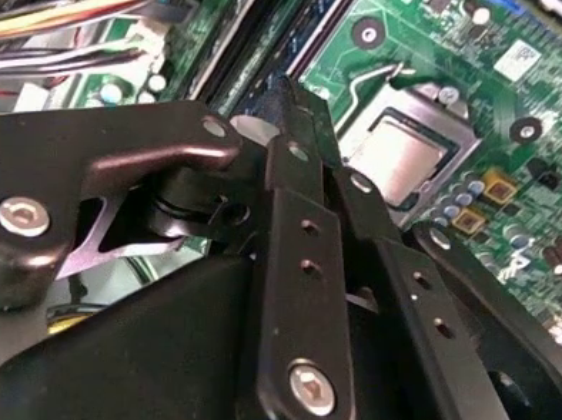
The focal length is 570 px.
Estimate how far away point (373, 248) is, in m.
0.104
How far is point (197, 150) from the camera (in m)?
0.113
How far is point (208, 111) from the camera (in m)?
0.125
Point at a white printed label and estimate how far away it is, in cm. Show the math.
Position in the image: (519, 57)
Endpoints: (503, 74), (530, 47)
Apparent size = √((530 - 503)² + (74 - 47)²) = 38 px
Actual size ≈ 1.3 cm
Distance = focal length × actual size / apparent size = 570 × 1.3 / 38 = 19.5 cm
